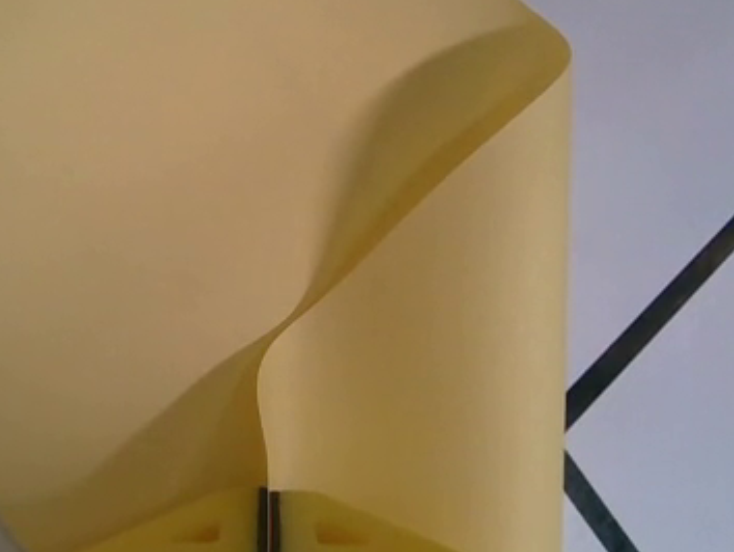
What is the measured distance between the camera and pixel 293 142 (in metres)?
0.106

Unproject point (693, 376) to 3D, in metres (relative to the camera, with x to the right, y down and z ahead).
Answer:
(0.048, 0.015, 0.130)

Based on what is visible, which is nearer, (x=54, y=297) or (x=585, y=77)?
(x=54, y=297)

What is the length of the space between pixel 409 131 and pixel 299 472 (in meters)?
0.048

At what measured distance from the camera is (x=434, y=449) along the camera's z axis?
106 millimetres

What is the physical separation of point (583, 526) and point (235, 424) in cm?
5.2

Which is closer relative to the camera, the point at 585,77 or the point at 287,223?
the point at 287,223

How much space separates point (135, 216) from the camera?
0.315ft

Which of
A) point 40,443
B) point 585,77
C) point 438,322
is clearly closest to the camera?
point 40,443

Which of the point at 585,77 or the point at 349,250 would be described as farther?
the point at 585,77

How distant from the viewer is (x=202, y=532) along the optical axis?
0.081 meters

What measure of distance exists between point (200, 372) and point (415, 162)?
4.1 centimetres

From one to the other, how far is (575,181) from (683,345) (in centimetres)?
3.0

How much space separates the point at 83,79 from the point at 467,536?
0.074 metres

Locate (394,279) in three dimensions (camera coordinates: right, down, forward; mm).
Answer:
(3, 0, 108)

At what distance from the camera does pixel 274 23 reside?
0.355 ft

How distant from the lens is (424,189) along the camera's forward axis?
4.43 inches

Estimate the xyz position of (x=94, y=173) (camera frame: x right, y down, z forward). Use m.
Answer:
(-0.033, -0.012, 0.095)

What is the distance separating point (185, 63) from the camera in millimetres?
102

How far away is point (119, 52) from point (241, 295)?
34 millimetres

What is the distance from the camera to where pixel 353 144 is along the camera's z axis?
0.362ft

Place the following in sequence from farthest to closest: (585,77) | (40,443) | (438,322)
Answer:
1. (585,77)
2. (438,322)
3. (40,443)

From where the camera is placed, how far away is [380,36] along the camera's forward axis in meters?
0.115
